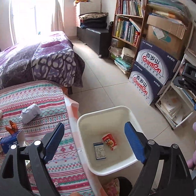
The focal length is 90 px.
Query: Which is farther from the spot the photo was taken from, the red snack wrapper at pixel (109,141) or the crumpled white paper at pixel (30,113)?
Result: That would be the red snack wrapper.
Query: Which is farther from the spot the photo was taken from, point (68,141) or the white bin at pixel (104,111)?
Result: That would be the white bin at pixel (104,111).
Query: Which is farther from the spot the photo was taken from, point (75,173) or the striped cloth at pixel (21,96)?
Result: That would be the striped cloth at pixel (21,96).
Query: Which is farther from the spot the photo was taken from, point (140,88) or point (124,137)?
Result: That would be point (140,88).
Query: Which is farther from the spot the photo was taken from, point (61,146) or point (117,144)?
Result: That would be point (117,144).
